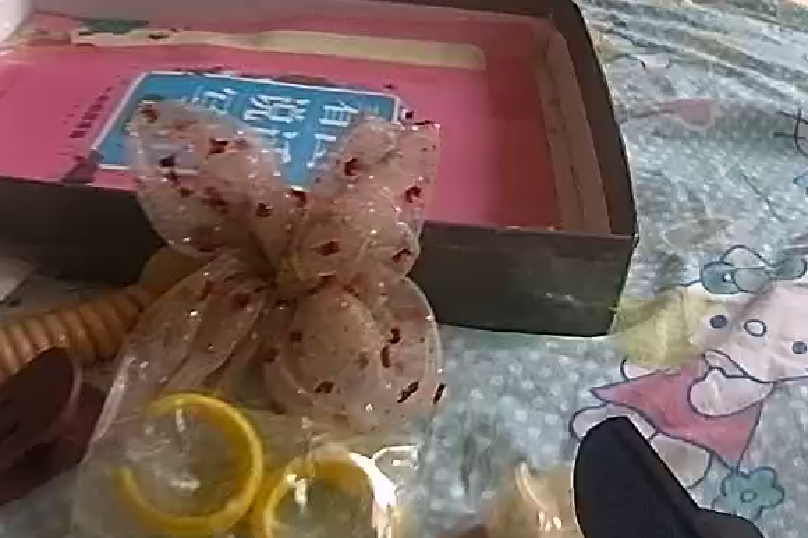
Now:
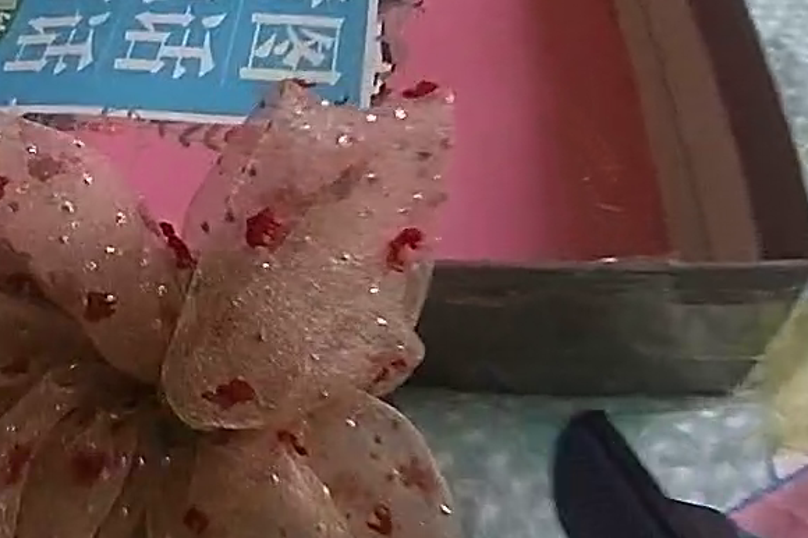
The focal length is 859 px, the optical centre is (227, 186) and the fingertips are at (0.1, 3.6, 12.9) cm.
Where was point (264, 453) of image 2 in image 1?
[336, 297]
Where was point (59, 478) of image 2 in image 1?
[224, 307]
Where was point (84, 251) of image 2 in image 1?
[257, 184]
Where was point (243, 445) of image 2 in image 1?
[325, 293]
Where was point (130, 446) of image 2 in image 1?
[262, 300]
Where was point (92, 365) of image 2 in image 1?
[248, 252]
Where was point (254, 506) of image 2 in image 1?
[329, 322]
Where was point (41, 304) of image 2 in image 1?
[225, 216]
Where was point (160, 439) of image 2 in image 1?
[276, 301]
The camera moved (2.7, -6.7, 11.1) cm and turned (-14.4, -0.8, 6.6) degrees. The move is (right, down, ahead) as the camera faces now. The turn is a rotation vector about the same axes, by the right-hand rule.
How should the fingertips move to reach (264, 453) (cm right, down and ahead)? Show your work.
Same point in image 1: (336, 297)
Lens distortion: small
Corrected for the turn = (336, 297) rotated by (14.4, 0.8, -6.6) degrees = (348, 66)
Shift in y = 66 − 453 = -387 px
Pixels from centre = 66 − 186 = -120 px
Depth = (focal length × move down − pixels from centre × move ahead) ÷ shift = (859 × (-6.7) − (-120) × 11.1) ÷ (-387) = (-5755.3 − (-1332)) ÷ (-387) = -4423.3 ÷ (-387) = 11.4 cm
Right of the camera ≈ 0.5 cm
Down from the camera ≈ 3.7 cm
Offset = (right, down, depth) − fingertips = (0.5, 3.7, 11.4) − (0.1, 3.6, 12.9) = (0.4, 0.1, -1.5) cm
Between the fingers? yes
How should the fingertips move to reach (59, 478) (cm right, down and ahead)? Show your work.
Same point in image 1: (224, 307)
Lens distortion: large, but it has little effect on this depth
Corrected for the turn = (224, 307) rotated by (14.4, 0.8, -6.6) degrees = (237, 89)
Shift in y = 89 − 478 = -389 px
Pixels from centre = 89 − 186 = -97 px
Depth = (focal length × move down − pixels from centre × move ahead) ÷ shift = (859 × (-6.7) − (-97) × 11.1) ÷ (-389) = (-5755.3 − (-1076.7)) ÷ (-389) = -4678.6 ÷ (-389) = 12.0 cm
Right of the camera ≈ -2.5 cm
Down from the camera ≈ 4.3 cm
Offset = (right, down, depth) − fingertips = (-2.5, 4.3, 12.0) − (0.1, 3.6, 12.9) = (-2.6, 0.7, -0.9) cm
Between the fingers? maybe
